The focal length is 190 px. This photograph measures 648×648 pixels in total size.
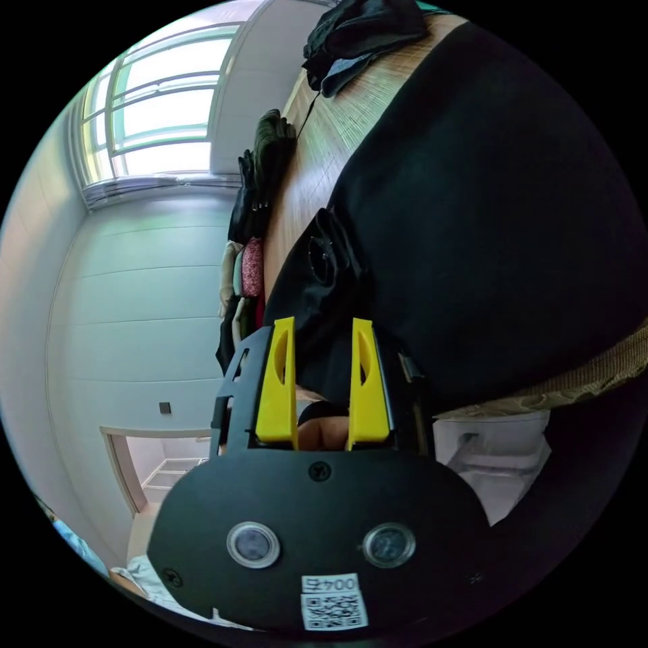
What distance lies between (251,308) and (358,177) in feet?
3.25

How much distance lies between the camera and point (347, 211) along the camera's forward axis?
0.21m

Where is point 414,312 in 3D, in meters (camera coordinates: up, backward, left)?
(0.012, -0.136, -0.069)

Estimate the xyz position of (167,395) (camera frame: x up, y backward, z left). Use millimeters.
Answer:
(-714, -1478, 1662)

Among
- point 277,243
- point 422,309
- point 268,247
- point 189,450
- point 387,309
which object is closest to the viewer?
point 422,309

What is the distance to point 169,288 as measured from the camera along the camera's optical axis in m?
1.73

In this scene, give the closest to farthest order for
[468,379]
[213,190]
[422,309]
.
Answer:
[468,379] < [422,309] < [213,190]

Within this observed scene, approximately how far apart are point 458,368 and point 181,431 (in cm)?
228.7

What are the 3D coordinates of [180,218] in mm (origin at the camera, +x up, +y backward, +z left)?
(1522, -1898, 2027)

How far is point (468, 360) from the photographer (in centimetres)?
9.4

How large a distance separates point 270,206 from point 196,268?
1.69 m

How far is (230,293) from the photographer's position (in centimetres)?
103.0

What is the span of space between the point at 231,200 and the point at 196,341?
7.072 ft

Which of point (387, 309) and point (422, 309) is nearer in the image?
point (422, 309)

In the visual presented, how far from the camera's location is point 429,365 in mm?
117

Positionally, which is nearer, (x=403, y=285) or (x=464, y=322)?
(x=464, y=322)

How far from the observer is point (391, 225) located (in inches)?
6.41

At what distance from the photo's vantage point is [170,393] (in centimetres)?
150.2

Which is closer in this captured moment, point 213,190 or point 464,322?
point 464,322

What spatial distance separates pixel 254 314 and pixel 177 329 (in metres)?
1.39

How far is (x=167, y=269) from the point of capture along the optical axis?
174.9 centimetres

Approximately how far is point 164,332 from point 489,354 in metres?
2.42

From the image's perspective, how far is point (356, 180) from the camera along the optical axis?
0.630ft
